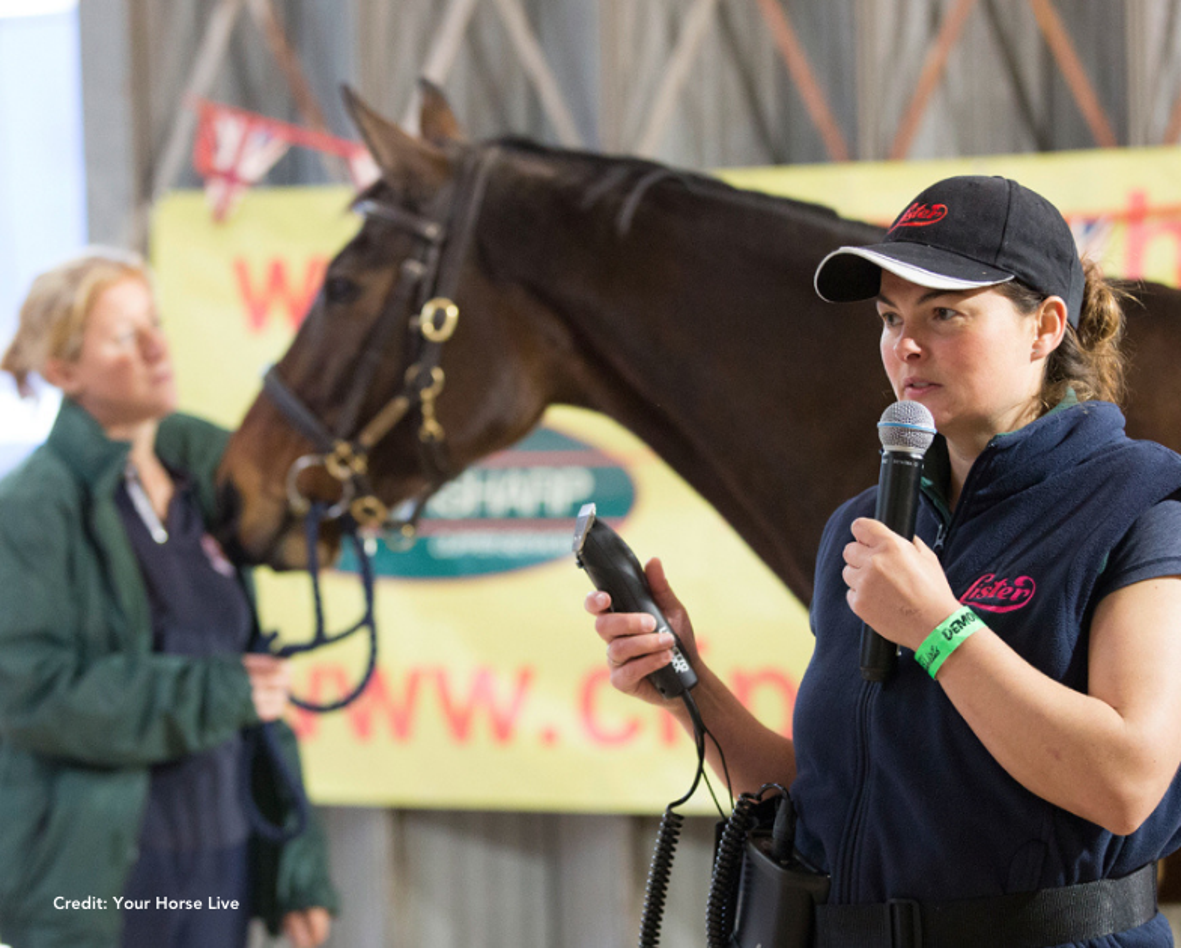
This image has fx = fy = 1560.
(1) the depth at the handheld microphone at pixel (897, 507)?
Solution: The camera is 1.40 metres from the handheld microphone at pixel (897, 507).
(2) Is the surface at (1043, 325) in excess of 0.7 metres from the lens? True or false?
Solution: true
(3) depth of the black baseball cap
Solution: The camera is 1.42 metres from the black baseball cap.
